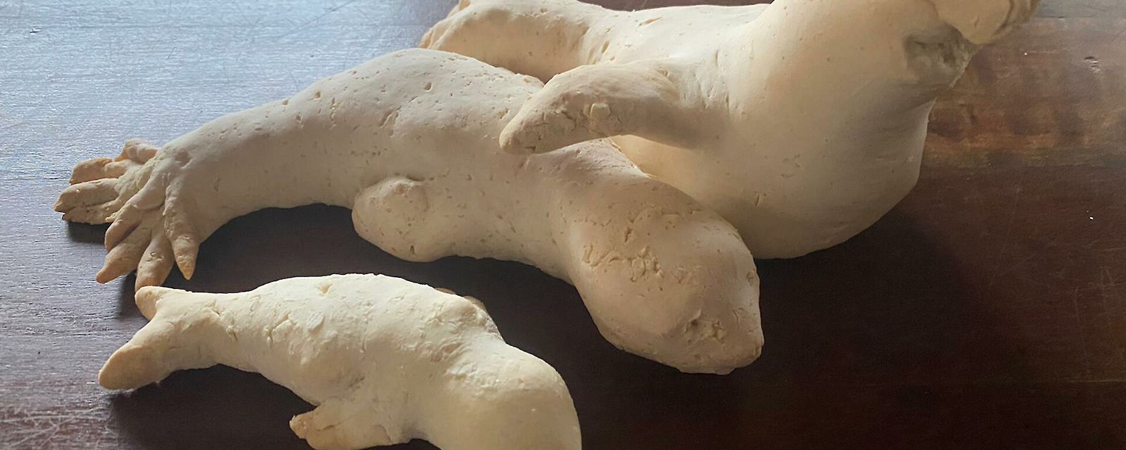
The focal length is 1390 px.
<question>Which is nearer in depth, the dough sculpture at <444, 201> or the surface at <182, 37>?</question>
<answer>The dough sculpture at <444, 201>.</answer>
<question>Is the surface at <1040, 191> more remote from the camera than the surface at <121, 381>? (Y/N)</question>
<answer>Y.</answer>
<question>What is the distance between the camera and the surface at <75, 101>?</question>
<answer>Roughly 44 centimetres.</answer>
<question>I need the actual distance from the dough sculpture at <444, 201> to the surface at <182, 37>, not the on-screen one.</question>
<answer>Roughly 15 centimetres.</answer>
